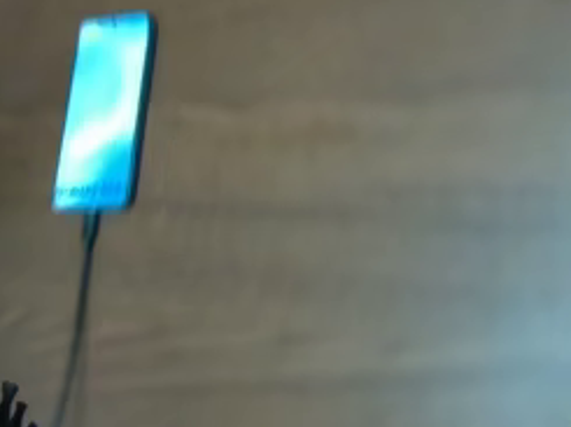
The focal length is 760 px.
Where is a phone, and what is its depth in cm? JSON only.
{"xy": [99, 150], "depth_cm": 59.5}
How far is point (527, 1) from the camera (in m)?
0.512
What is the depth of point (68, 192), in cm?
59.4
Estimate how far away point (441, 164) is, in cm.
50.2
